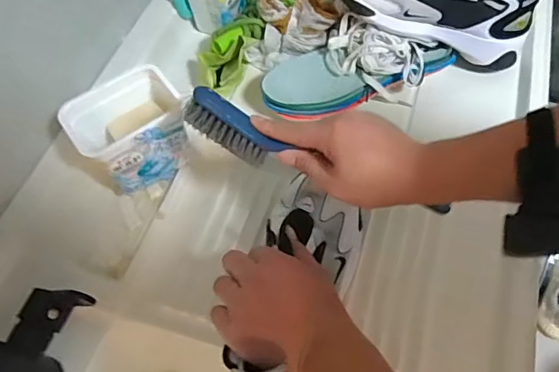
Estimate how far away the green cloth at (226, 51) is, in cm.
70.1
